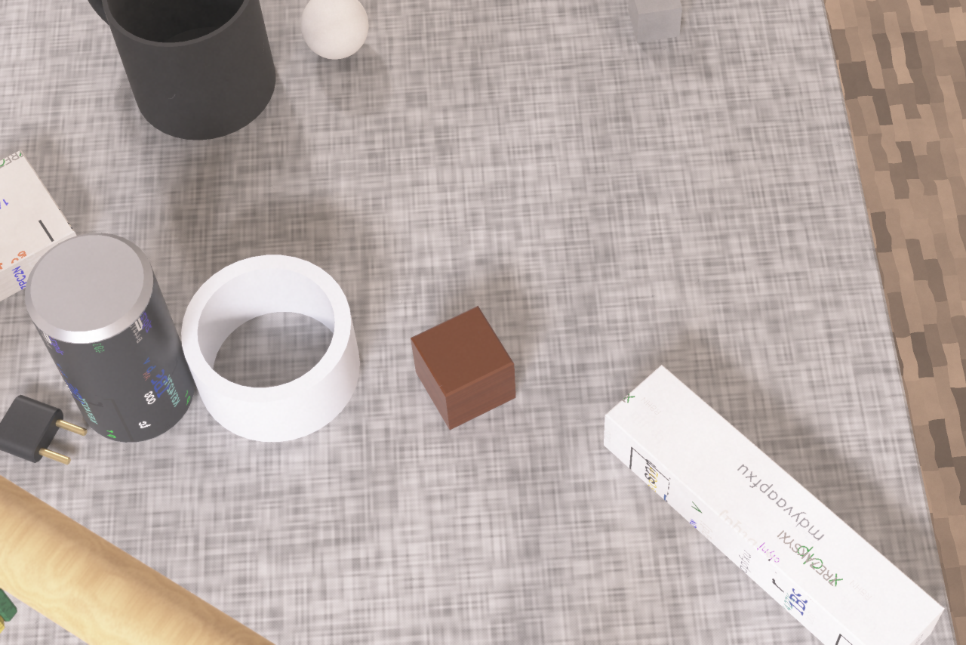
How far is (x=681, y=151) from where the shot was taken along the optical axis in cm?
104.7

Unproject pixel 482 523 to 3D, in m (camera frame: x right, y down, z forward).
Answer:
(0.000, 0.109, 0.929)

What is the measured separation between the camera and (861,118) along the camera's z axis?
6.982 feet

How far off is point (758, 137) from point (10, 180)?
453 millimetres

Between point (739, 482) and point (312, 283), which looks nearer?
point (739, 482)

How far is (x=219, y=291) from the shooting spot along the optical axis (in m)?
0.96

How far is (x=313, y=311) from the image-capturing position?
3.248 ft

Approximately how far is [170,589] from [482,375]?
455 millimetres

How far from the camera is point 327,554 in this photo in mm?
923

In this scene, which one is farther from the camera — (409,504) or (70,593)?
(409,504)

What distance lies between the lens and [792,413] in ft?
3.13

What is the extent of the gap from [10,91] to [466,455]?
39.3 centimetres

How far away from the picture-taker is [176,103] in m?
1.03

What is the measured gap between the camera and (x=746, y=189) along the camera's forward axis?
103.1cm

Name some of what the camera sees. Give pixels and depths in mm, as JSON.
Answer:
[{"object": "charger", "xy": [33, 430], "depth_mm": 952}]

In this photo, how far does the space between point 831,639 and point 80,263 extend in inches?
16.93

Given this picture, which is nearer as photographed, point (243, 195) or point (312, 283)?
point (312, 283)

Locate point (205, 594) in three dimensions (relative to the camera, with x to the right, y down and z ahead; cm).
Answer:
(-14.8, 14.5, 91.4)
